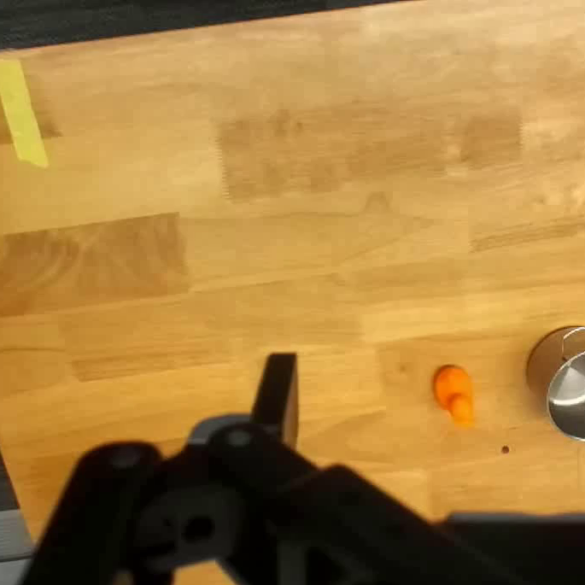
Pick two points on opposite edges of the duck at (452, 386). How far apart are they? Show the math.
Real size ≈ 5.8 cm
Edge pixels: (450, 365), (456, 424)
Size in pixels = sqrt((456 - 450)^2 + (424 - 365)^2) = 59 px
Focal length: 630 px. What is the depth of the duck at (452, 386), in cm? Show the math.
Distance from the camera = focal length * real size / size in pixels = 630 * 5.8 / 59 = 61.9 cm
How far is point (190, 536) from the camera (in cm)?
11.4
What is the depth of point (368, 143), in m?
0.553
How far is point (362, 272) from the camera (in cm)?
59.2
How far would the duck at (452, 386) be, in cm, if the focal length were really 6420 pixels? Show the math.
Distance from the camera = focal length * real size / size in pixels = 6420 * 5.8 / 59 = 631.1 cm
